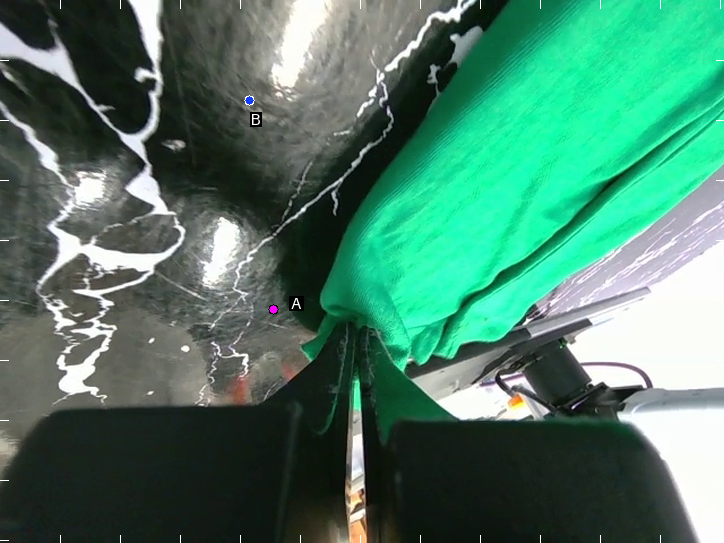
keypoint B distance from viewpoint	3.2 inches.
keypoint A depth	6.0 inches.
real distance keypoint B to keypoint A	3.3 inches.
